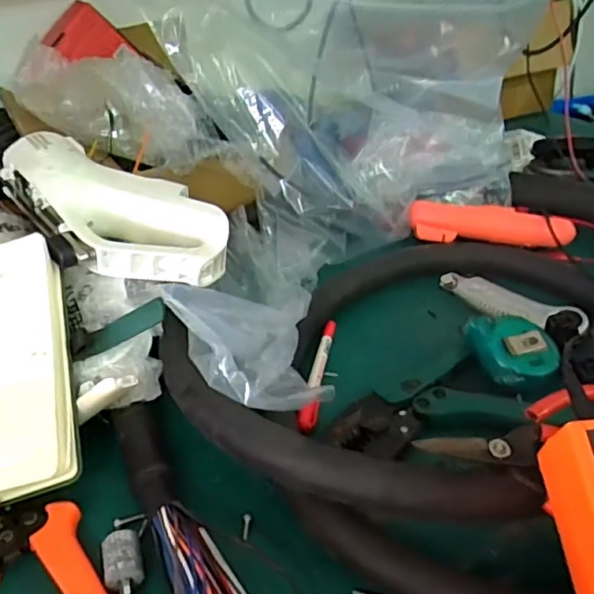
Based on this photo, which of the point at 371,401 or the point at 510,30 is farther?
the point at 510,30

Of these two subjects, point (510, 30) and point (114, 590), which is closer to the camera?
point (114, 590)

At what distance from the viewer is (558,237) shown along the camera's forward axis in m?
0.594

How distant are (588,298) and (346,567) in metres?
0.344

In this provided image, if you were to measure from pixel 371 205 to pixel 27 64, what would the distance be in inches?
18.05

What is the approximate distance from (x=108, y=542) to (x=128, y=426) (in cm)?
9.1

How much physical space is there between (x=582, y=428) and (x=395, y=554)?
0.456 feet

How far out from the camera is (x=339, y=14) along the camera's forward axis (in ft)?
1.945

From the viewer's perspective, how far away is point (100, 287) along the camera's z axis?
0.510 metres

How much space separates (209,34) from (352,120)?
17.8cm

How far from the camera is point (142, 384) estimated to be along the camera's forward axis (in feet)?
1.491

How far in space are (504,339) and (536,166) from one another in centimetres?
45.1

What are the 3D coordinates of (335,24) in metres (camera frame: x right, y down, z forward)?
(0.039, -0.276, 0.595)

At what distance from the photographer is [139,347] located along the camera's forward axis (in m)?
0.485

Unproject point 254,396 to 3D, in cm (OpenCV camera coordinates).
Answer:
(-2.8, 6.5, 38.4)

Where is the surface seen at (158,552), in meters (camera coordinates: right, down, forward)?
(-0.088, 0.162, 0.372)

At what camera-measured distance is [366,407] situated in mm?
468

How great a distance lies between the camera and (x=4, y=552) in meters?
0.386

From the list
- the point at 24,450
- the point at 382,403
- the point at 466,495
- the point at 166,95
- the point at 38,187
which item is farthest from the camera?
the point at 166,95

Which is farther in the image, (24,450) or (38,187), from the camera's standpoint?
(38,187)

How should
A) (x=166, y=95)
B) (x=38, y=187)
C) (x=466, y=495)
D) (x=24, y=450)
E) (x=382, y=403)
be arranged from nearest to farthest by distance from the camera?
1. (x=466, y=495)
2. (x=24, y=450)
3. (x=382, y=403)
4. (x=38, y=187)
5. (x=166, y=95)

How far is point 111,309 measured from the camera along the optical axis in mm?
500

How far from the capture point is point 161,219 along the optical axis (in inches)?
20.45
